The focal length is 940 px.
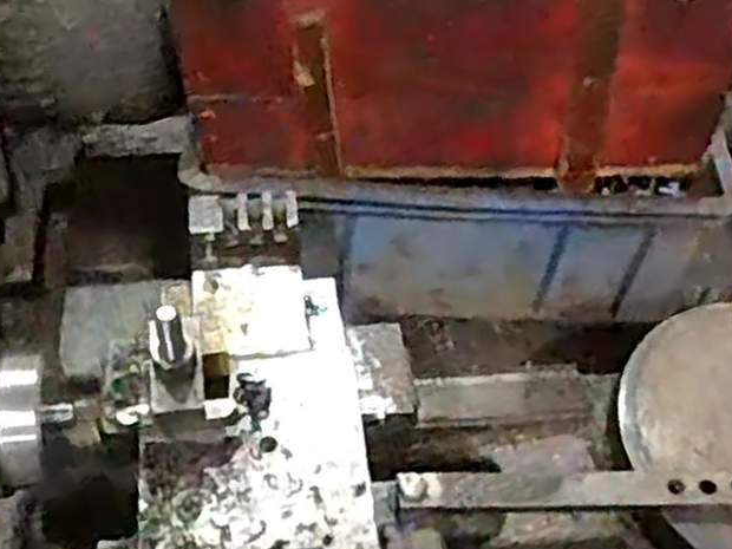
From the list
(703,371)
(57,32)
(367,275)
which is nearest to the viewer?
(703,371)

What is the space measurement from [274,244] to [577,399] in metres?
0.218

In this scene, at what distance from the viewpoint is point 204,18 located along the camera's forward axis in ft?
2.084

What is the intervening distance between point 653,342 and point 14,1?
47.0 cm

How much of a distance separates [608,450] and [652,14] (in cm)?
26.7

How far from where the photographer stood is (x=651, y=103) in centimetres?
62.6

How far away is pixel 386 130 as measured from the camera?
0.663 metres

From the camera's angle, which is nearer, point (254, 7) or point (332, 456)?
point (332, 456)

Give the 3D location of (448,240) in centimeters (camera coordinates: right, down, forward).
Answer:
(6.1, -2.5, 70.9)

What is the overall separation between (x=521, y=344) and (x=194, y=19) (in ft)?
1.202

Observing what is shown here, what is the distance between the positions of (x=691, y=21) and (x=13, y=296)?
1.741ft

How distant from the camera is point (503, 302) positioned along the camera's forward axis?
76.0cm

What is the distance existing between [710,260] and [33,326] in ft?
1.958

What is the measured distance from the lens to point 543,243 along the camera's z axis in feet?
2.409

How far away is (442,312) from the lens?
0.778 m

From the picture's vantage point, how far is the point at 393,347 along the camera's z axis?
0.585 m

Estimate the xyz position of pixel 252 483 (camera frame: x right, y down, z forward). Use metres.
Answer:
(-0.057, 0.104, 0.460)

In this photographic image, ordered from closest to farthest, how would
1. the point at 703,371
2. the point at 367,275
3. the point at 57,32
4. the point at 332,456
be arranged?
the point at 332,456
the point at 703,371
the point at 57,32
the point at 367,275

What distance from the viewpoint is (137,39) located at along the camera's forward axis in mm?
675

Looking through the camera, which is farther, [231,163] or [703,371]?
[231,163]

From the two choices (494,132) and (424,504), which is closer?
(424,504)

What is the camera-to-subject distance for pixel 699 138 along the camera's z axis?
0.655 m

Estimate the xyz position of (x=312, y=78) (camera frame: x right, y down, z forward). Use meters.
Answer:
(-0.036, -0.130, 0.629)
